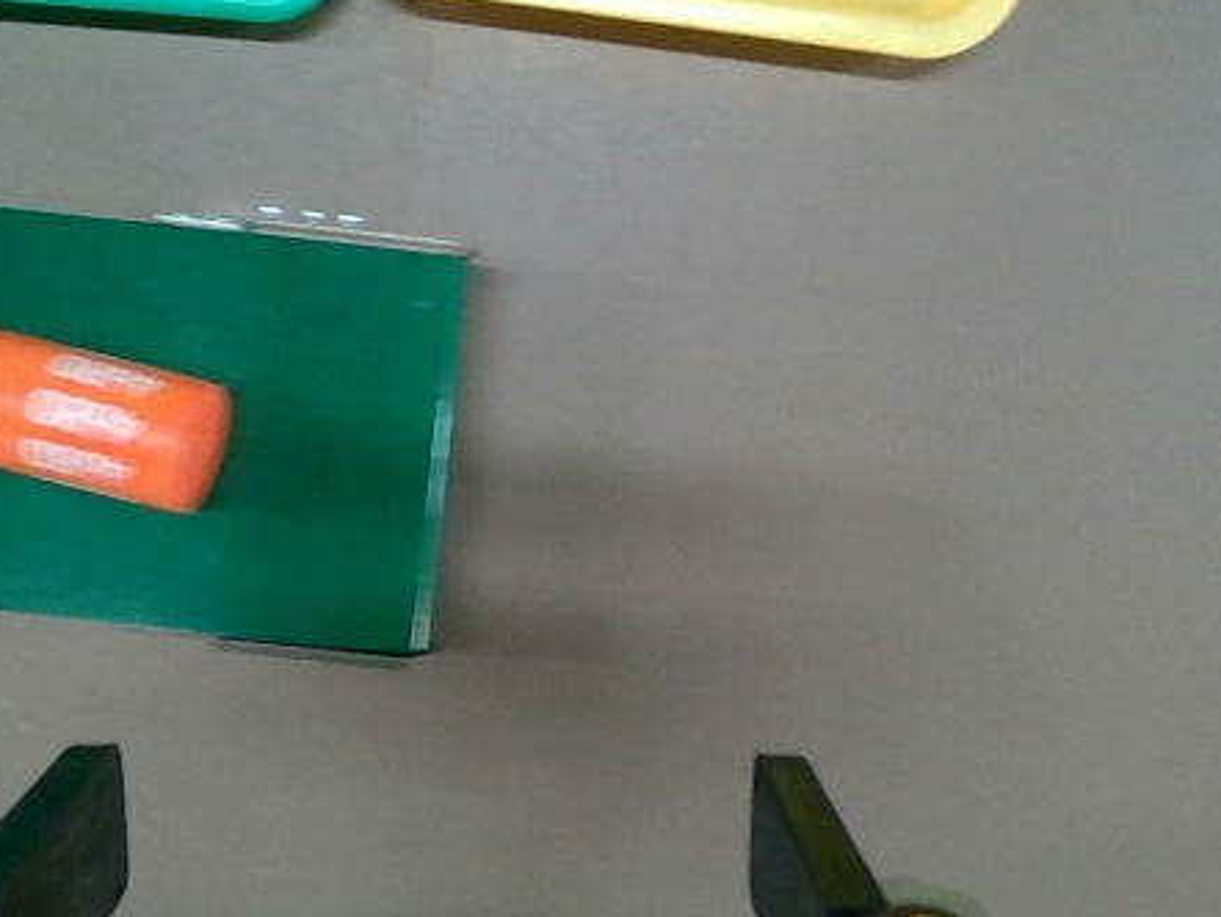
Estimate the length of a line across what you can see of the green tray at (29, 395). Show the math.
Physical span: about 14.7 cm
Edges: (8, 609), (48, 214)
Span in the image = sqrt((48 - 8)^2 + (609 - 214)^2) = 397 px
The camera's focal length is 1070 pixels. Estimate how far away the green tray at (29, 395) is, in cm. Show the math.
Depth = focal length * physical span / span in the image = 1070 * 14.7 / 397 = 39.6 cm
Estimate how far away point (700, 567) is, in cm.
46.4
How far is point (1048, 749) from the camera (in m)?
0.476
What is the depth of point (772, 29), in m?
0.413
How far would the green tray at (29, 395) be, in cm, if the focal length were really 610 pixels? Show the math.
Depth = focal length * physical span / span in the image = 610 * 14.7 / 397 = 22.6 cm
